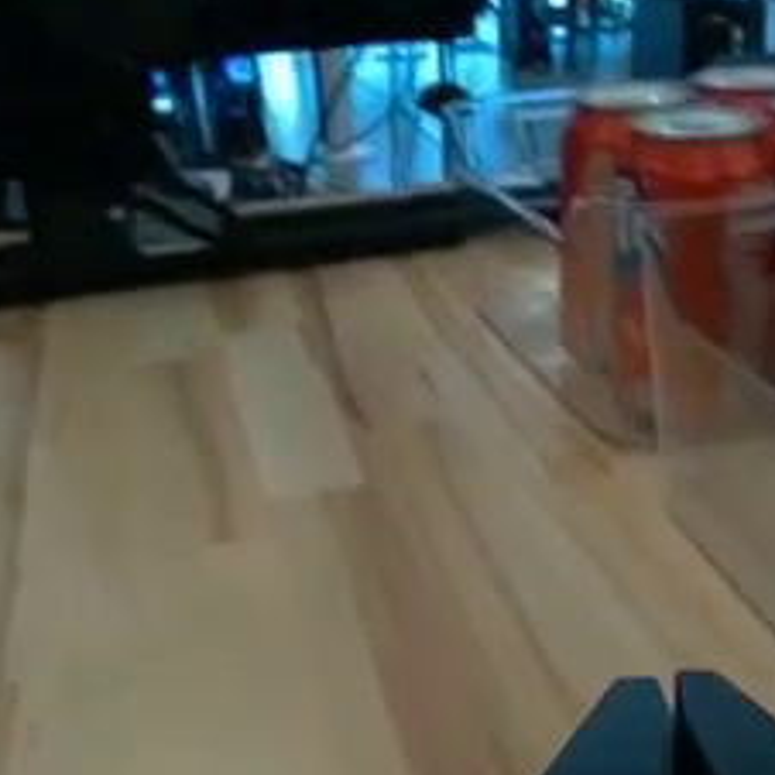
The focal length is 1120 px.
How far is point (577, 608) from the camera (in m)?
0.366
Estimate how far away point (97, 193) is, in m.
0.662
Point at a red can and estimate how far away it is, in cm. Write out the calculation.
Pixel: (601, 255)
Endpoints: (571, 355), (635, 84)
Apparent span = sqrt((635 - 571)^2 + (355 - 84)^2) = 278 px
Real span ≈ 12.1 cm
Distance from the camera = focal length * real span / apparent span = 1120 * 12.1 / 278 = 48.7 cm
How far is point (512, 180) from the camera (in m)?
0.778
